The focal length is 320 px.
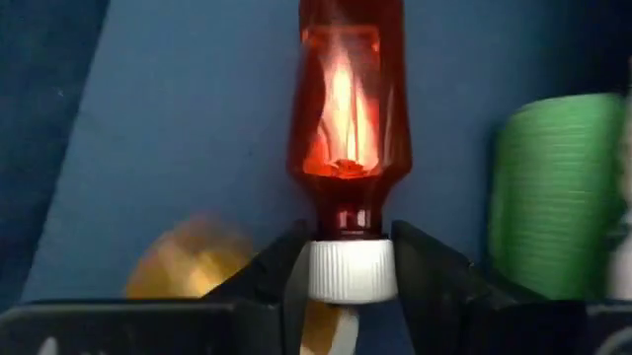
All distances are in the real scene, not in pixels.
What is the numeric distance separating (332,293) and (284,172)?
2.24 inches

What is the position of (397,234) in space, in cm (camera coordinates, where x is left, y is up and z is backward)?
(-2.4, -1.6, -9.4)

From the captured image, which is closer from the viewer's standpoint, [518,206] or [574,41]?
[518,206]

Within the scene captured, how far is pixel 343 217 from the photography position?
97 mm

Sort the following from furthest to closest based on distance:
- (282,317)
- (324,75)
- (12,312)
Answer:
1. (324,75)
2. (282,317)
3. (12,312)

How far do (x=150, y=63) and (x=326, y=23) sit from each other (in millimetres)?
80

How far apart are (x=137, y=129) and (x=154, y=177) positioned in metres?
0.022

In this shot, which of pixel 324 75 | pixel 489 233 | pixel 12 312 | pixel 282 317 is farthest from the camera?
pixel 489 233

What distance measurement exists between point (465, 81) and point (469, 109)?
0.039ft

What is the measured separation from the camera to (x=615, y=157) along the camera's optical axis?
87 millimetres

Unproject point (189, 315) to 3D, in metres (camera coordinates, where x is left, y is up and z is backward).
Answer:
(0.014, -0.015, -0.035)

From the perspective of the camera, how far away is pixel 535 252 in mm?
99

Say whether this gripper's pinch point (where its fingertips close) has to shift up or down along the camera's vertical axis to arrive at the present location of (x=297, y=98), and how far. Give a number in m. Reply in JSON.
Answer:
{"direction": "up", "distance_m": 0.044}

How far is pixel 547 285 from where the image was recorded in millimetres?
95

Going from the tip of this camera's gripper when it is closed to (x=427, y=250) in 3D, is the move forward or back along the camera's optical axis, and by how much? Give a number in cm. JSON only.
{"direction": "back", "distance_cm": 3.0}

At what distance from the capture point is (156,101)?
13.3cm

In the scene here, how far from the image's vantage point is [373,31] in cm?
9.7

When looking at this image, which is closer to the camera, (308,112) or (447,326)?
(447,326)

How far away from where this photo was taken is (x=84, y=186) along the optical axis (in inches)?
5.21

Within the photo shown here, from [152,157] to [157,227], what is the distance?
0.029m

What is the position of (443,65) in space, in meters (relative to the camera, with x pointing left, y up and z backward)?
(-0.052, 0.046, -0.130)

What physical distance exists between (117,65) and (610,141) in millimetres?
176

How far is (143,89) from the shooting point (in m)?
0.133

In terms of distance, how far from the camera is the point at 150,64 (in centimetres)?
13.2

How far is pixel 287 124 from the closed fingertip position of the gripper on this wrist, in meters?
0.052

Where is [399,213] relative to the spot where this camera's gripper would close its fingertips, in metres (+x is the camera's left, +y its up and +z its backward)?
(-0.023, 0.004, -0.021)

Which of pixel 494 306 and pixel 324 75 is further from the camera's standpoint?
pixel 324 75
